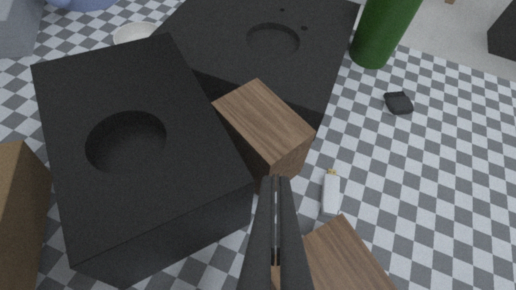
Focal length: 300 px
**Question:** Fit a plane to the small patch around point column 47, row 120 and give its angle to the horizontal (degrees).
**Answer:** 0

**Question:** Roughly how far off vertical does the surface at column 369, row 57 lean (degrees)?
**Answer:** 2

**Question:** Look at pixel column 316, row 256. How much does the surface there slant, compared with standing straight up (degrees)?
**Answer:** 90

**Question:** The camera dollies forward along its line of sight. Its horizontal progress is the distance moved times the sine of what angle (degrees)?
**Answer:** 32

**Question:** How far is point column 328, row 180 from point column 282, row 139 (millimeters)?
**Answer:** 71

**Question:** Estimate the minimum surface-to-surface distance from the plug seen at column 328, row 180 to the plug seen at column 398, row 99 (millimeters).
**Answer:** 96

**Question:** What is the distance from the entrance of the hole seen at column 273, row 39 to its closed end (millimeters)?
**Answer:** 8

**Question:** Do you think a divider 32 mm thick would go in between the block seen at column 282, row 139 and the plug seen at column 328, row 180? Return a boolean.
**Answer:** false

